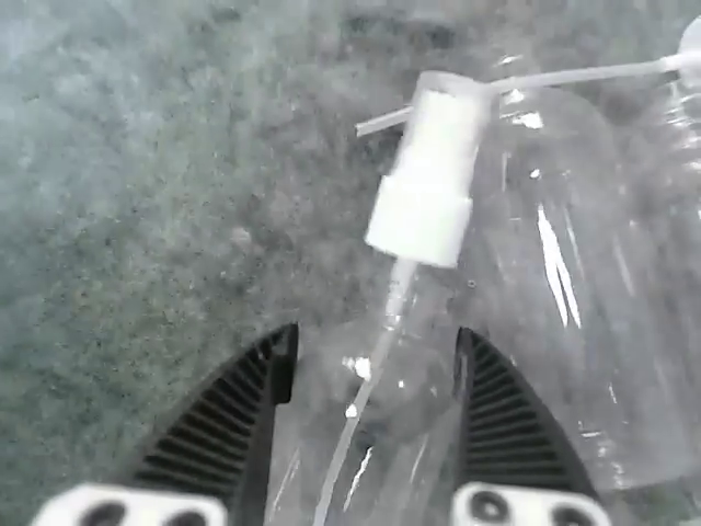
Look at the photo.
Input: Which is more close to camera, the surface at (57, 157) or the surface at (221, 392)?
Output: surface at (221, 392)
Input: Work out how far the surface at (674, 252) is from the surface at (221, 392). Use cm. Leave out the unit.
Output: 14.1
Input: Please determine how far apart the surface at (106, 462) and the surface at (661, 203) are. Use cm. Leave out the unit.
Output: 18.6
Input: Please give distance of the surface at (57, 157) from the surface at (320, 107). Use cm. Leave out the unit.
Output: 8.2
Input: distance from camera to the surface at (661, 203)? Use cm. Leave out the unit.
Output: 15.7
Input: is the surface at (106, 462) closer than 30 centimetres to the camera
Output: Yes
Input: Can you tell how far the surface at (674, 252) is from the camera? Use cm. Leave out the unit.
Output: 15.5
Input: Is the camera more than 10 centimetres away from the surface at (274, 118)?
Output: Yes
